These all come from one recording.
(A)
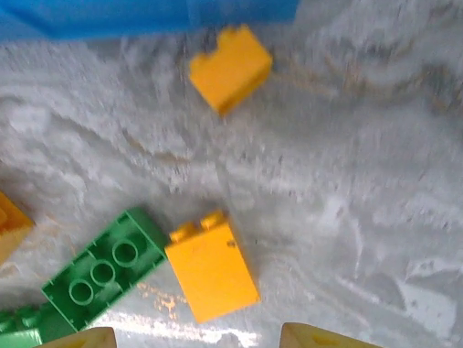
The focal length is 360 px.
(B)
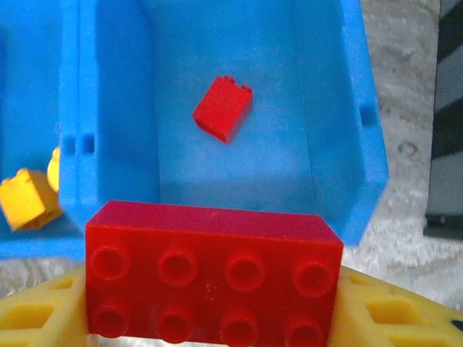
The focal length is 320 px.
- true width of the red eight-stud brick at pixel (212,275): 0.033 m
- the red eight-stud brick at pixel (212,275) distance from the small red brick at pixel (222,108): 0.181 m
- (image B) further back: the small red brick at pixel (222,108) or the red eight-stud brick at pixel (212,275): the small red brick
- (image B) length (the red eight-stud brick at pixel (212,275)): 0.058 m
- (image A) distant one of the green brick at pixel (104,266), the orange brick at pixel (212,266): the green brick
